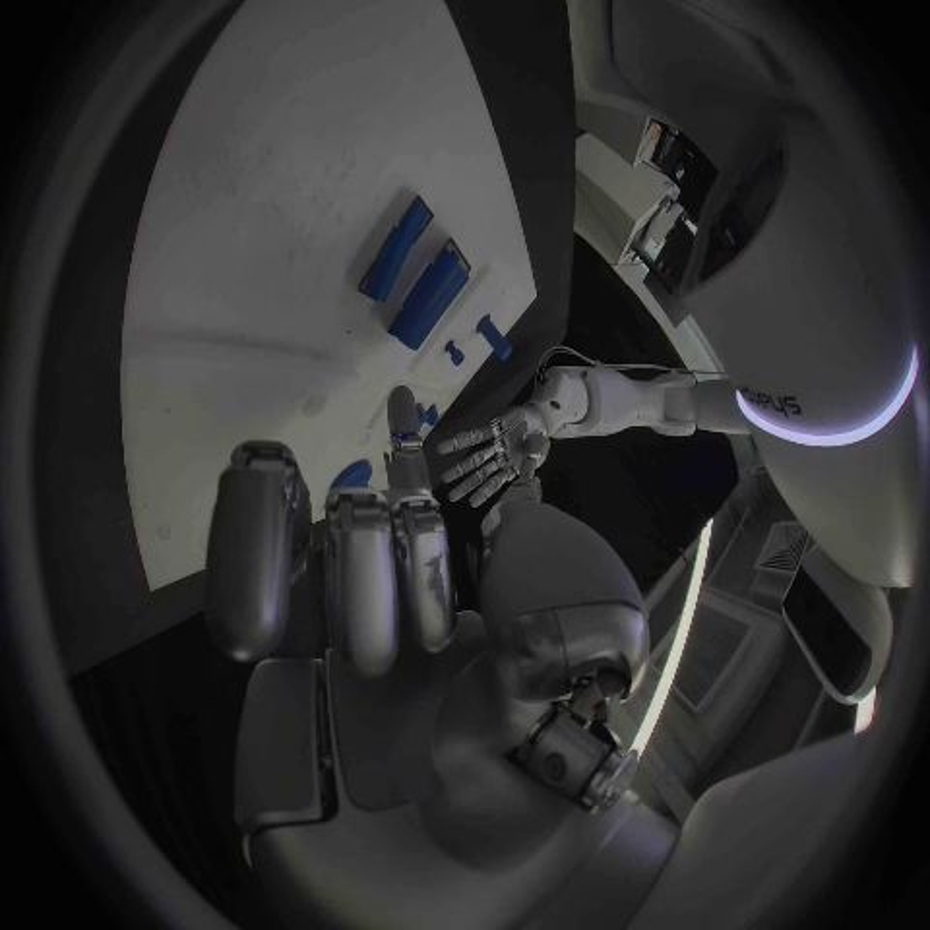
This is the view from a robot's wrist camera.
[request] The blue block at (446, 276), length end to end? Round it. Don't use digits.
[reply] three inches
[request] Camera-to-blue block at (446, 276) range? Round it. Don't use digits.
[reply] seven inches
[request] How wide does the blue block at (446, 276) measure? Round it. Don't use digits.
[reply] one inch
